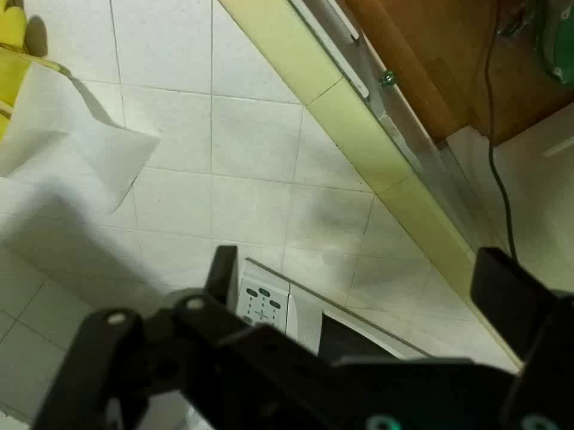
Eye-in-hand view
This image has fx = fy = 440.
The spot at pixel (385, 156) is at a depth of 54.8 cm.
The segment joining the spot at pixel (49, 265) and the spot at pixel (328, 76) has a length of 54.1 cm.
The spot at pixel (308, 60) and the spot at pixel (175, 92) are 16.4 cm apart.
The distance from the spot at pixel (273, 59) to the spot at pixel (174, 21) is 11.5 cm.
